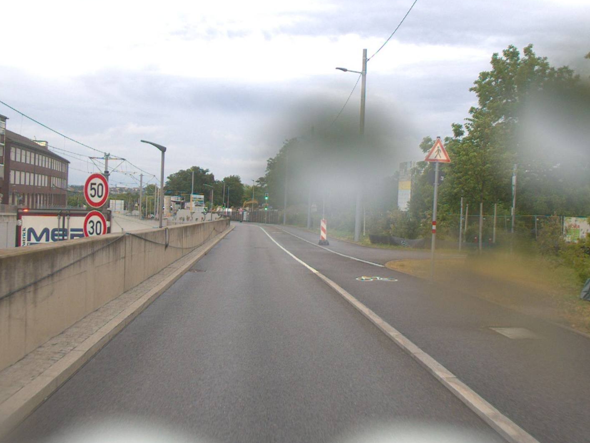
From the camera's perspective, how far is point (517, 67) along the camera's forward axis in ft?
200

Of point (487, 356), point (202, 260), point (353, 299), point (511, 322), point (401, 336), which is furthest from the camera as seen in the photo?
point (202, 260)

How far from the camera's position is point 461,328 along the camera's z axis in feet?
29.5

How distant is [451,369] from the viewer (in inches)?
264

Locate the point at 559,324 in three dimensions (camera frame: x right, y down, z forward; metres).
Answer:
(3.65, 1.36, 9.46)

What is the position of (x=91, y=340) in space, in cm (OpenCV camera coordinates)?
(-227, 127, 744)

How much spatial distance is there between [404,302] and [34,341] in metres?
6.80

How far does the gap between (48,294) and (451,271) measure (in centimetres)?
1364

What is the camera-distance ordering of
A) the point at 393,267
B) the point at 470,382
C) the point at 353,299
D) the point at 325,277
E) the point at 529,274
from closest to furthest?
the point at 470,382
the point at 353,299
the point at 325,277
the point at 529,274
the point at 393,267

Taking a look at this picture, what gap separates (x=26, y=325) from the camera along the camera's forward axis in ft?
20.7

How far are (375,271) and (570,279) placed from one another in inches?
196

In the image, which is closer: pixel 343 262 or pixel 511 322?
pixel 511 322

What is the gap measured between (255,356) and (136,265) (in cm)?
568

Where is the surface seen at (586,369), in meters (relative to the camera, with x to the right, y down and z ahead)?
(2.89, 1.39, 6.78)

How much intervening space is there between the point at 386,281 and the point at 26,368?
35.3 ft

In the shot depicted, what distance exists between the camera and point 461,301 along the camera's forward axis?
39.7ft

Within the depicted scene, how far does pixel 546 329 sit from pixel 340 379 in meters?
3.98

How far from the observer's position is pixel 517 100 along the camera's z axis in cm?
6415

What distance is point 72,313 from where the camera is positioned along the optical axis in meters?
8.03

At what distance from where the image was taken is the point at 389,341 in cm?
847

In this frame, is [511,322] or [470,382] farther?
[511,322]

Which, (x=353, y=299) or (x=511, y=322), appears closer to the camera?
(x=511, y=322)

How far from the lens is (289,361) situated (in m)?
7.09
